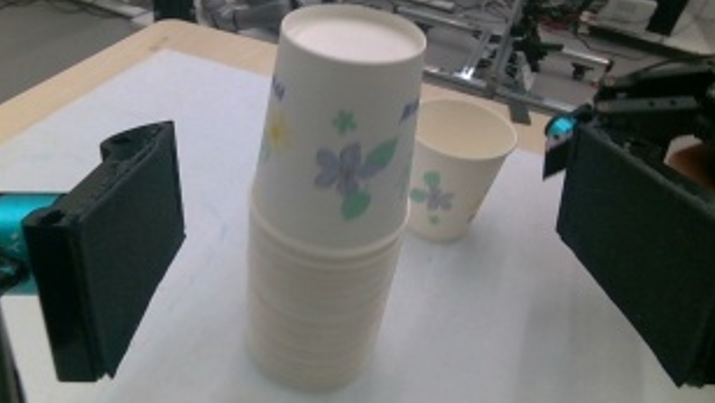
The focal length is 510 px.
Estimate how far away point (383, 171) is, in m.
0.189
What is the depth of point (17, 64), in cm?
170.4
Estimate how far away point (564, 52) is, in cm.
209.9
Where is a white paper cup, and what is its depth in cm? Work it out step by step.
Pixel: (469, 138)
Edges: (453, 239), (470, 103)
Span in the image = √((470 − 453)² + (239 − 103)²) = 137 px
Real span ≈ 9.5 cm
Depth = focal length × real span ÷ span in the image = 510 × 9.5 ÷ 137 = 35.4 cm
